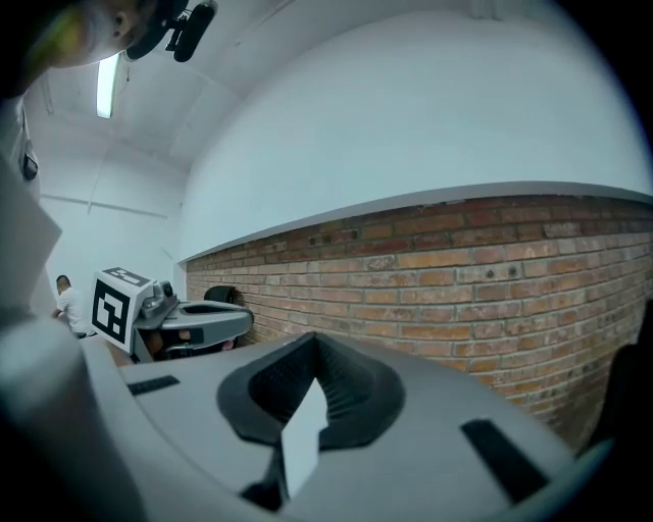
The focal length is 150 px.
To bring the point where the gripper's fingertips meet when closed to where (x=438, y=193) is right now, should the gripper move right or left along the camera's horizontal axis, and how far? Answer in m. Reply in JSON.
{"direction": "right", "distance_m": 0.310}

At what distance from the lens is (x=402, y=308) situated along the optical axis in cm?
46.2

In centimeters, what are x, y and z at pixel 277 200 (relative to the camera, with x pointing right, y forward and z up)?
(-19.0, 60.4, 24.9)

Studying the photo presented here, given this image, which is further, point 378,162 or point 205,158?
point 205,158

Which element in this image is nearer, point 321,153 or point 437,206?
point 437,206

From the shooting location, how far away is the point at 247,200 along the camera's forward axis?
728 mm

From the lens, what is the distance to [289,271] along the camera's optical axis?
72.9 cm

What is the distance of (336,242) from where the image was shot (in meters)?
0.609

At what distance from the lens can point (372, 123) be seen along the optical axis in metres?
0.406

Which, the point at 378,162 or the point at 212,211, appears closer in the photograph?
the point at 378,162

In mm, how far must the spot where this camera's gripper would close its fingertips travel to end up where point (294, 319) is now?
641

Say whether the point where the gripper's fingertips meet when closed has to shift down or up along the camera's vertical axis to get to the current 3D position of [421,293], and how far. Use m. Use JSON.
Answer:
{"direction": "down", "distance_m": 0.052}

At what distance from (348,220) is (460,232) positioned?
0.392 m

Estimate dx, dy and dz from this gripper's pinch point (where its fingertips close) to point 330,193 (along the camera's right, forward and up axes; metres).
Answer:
(0.030, 0.367, 0.269)

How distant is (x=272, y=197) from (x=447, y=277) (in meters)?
0.715

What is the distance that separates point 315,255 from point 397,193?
40.0cm

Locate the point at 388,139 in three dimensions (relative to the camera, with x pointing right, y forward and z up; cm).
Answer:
(20.0, 38.0, 37.1)

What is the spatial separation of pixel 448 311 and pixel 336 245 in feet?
1.499

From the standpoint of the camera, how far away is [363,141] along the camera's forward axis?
0.420m

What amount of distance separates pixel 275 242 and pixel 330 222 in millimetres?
330

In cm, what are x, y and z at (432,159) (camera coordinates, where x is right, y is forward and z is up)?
(29.1, 31.7, 26.9)

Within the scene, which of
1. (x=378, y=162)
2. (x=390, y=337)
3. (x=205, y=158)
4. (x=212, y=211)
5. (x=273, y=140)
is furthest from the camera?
(x=205, y=158)

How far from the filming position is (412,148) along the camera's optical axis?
0.343 m

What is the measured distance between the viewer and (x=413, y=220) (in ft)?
1.516

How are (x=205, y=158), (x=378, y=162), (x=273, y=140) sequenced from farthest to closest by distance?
1. (x=205, y=158)
2. (x=273, y=140)
3. (x=378, y=162)

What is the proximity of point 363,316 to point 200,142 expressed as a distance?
2820 mm

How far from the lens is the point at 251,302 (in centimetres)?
87.7
